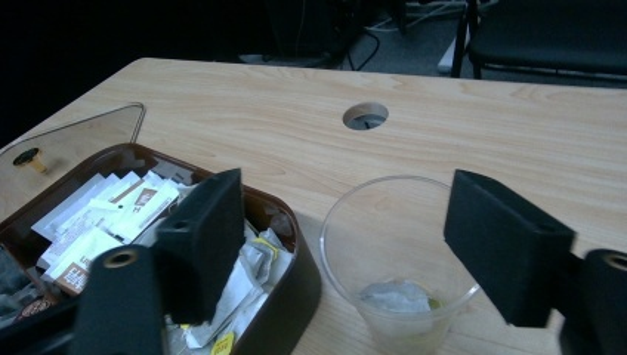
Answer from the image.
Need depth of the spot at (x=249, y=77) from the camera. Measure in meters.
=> 0.483 meters.
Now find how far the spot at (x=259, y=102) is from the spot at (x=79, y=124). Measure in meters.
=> 0.316 meters.
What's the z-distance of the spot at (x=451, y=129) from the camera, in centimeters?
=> 30.5 centimeters.
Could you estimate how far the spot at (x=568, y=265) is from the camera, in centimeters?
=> 6.7 centimeters.
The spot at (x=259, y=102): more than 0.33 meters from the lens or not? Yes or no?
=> Yes.
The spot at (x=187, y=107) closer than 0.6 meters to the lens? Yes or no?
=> Yes.
